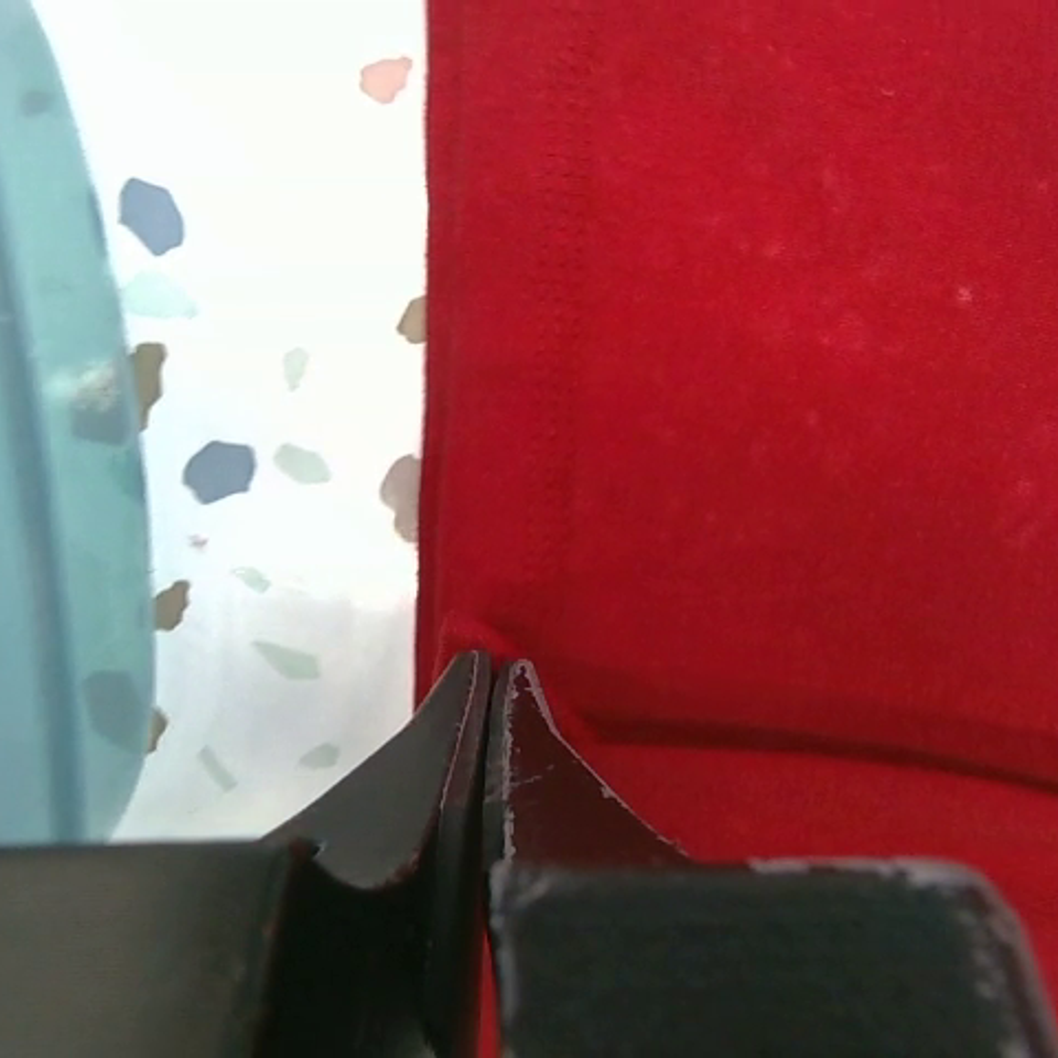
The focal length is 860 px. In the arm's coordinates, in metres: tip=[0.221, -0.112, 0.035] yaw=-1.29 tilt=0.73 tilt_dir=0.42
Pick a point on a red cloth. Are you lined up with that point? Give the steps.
Red cloth: at (827, 441)
Where the gripper would land if it went straight down: (511, 645)
Offset right in the image ≈ 0.060 m
Offset up in the image ≈ 0.041 m
Image right, in the arm's axes = (cos(yaw), sin(yaw)) = (cos(-1.29), sin(-1.29)) = (0.277, -0.961)
Image up, in the arm's axes = (-sin(yaw), cos(yaw)) = (0.961, 0.277)
Move = offset right × image right + offset up × image up = 0.060 × (0.277, -0.961) + 0.041 × (0.961, 0.277) = (0.056, -0.046) m
New position = tip + move = (0.221, -0.112) + (0.056, -0.046) = (0.277, -0.158) m
Length of the move = √(0.056² + (-0.046)²) = 0.072 m
Lined up (within 0.02 m)? 0.072 ≥ 0.02, so no
